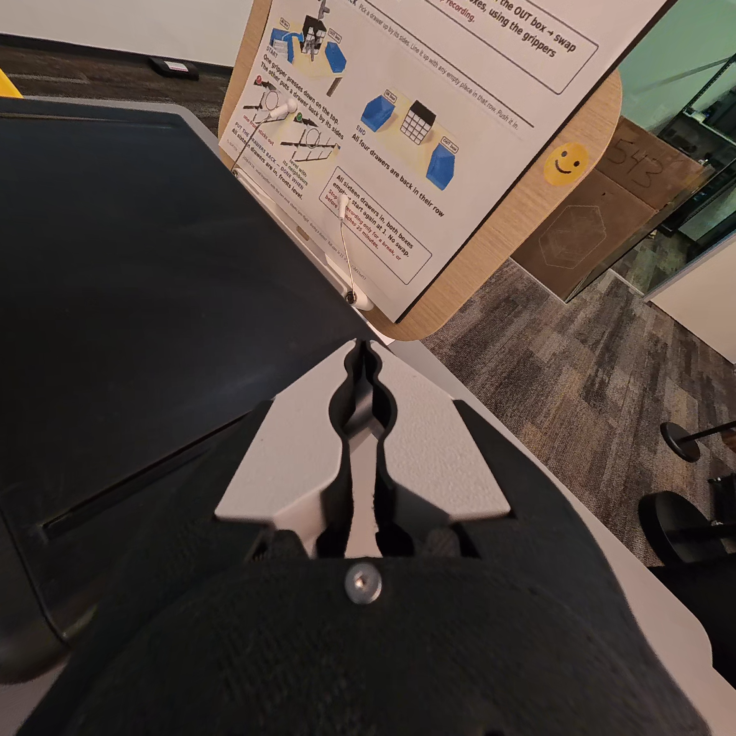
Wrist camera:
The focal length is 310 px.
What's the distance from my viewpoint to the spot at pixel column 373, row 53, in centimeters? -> ~24 centimeters
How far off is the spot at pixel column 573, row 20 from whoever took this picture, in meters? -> ~0.19 meters
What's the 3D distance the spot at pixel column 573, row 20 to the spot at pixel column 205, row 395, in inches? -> ~12 inches
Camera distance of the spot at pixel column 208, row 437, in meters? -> ~0.11 meters
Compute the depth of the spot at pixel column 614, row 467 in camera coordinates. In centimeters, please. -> ~154 centimeters
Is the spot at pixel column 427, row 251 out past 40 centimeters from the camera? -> No
